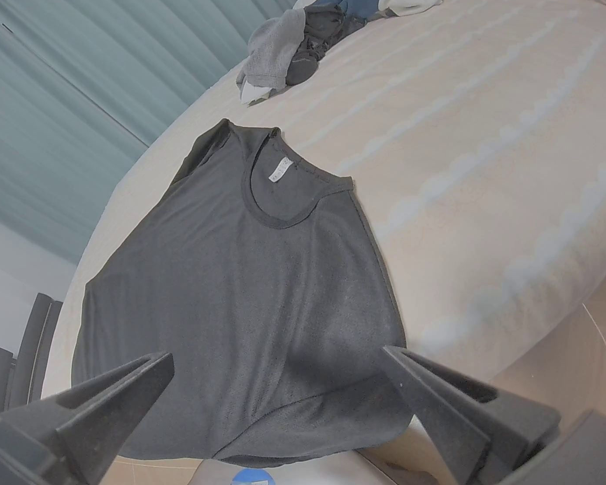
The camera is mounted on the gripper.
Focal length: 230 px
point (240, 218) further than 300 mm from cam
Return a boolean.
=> false
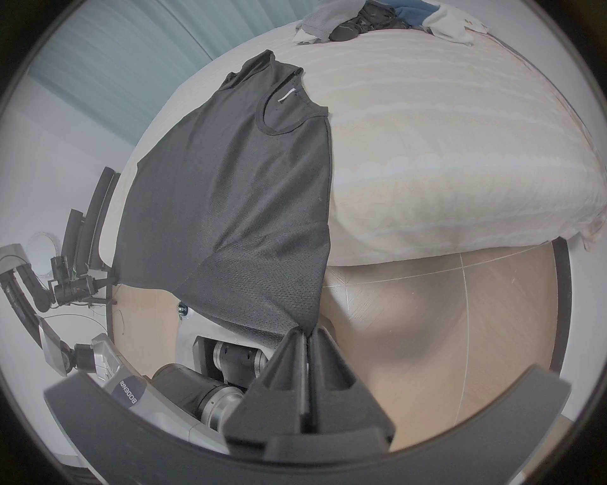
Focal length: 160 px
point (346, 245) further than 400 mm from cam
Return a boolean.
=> false
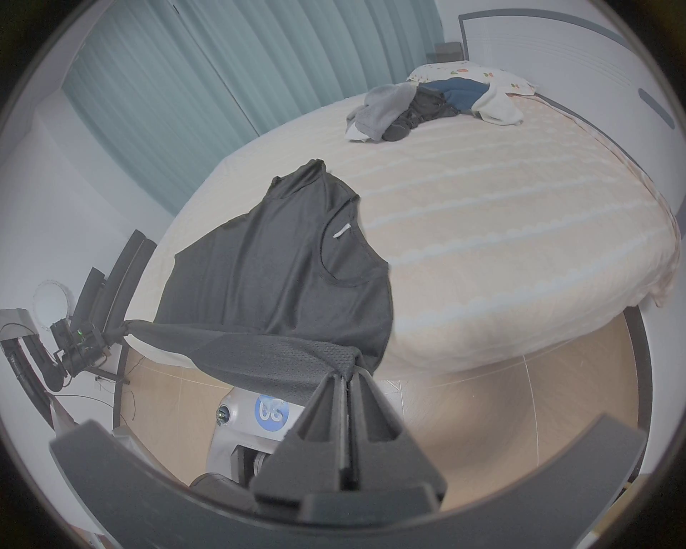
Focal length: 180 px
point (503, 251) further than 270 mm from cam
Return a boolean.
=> false
